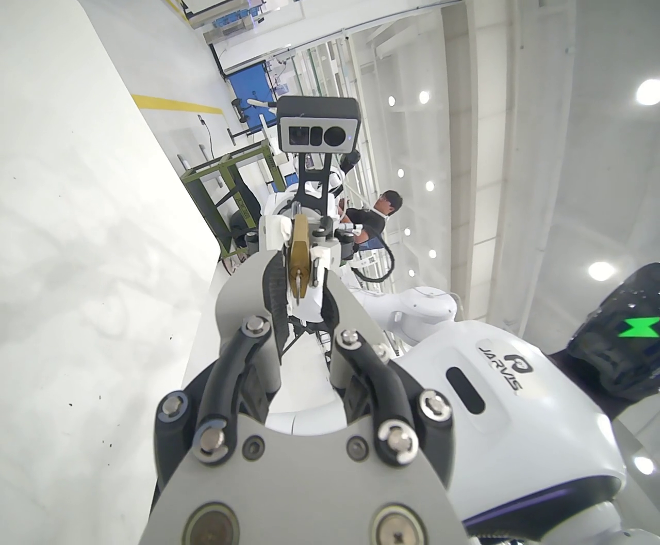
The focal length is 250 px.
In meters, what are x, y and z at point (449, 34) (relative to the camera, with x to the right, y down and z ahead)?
(1.902, -3.327, 3.131)

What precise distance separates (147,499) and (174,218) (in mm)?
474

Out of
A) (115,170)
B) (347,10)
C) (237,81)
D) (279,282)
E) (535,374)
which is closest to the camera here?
(279,282)

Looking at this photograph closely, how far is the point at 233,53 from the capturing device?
432.4 centimetres

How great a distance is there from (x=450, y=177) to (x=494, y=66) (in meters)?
1.713

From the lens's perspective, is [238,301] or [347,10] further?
[347,10]

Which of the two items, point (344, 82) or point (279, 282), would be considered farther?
point (344, 82)

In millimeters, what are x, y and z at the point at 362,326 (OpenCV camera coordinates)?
(20, 20, 96)

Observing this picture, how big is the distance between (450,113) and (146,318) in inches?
190.05

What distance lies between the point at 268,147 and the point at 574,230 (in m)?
3.381

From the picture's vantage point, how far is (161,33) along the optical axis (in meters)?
2.454

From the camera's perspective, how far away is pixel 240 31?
4.124 meters

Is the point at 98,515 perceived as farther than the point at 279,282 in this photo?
Yes

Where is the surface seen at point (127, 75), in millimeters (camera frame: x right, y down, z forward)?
(-1331, -1439, 1640)

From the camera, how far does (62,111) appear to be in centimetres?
30.4

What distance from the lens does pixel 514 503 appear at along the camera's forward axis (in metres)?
0.246

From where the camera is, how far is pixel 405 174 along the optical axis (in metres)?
5.348

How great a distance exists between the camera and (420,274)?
5.995m

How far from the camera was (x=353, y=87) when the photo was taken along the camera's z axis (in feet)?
16.476

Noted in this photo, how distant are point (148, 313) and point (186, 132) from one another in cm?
267.3

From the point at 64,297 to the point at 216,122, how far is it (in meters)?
4.191

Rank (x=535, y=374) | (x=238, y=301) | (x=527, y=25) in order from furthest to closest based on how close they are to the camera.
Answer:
(x=527, y=25) > (x=535, y=374) > (x=238, y=301)

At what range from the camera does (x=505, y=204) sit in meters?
3.423
